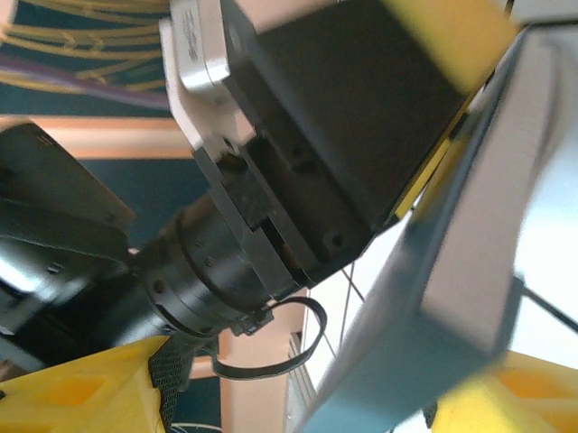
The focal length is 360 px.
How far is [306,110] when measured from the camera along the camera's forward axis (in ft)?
0.28

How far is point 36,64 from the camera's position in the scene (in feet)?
1.10

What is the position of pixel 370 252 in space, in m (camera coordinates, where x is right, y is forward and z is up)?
(0.065, 0.285, -0.025)

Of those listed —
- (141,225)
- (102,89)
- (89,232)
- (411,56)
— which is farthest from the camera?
(141,225)

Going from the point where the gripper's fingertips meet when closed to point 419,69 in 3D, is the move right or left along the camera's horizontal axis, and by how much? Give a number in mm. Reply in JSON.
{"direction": "right", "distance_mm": 27}

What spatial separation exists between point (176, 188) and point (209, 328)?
290 millimetres

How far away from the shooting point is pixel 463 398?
0.07 metres

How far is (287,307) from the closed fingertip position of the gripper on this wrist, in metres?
0.43

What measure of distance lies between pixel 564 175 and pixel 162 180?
36.8cm

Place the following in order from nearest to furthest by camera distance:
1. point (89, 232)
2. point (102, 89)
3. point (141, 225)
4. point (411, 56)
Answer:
1. point (411, 56)
2. point (89, 232)
3. point (102, 89)
4. point (141, 225)

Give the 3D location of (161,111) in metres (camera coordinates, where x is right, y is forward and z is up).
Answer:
(-0.134, 0.373, 0.115)

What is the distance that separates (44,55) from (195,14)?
275mm

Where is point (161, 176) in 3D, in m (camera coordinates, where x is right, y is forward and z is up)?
(-0.144, 0.401, 0.050)

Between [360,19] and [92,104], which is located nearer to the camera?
[360,19]

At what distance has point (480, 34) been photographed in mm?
81

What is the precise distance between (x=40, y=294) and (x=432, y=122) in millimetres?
150

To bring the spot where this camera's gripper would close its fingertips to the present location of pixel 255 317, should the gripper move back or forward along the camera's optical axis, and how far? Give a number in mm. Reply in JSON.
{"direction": "forward", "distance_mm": 57}

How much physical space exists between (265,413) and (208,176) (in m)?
0.61

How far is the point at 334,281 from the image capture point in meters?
0.36

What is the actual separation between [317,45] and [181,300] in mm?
105

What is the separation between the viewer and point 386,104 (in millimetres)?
81

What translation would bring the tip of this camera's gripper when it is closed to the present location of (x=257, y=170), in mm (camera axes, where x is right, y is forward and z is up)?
(-11, 5, 48)

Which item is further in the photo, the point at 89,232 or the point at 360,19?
the point at 89,232

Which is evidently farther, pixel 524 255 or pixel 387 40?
pixel 524 255

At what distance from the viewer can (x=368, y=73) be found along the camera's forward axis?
83mm

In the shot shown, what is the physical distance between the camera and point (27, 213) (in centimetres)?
12.7

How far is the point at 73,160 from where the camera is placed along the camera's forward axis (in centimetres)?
15.4
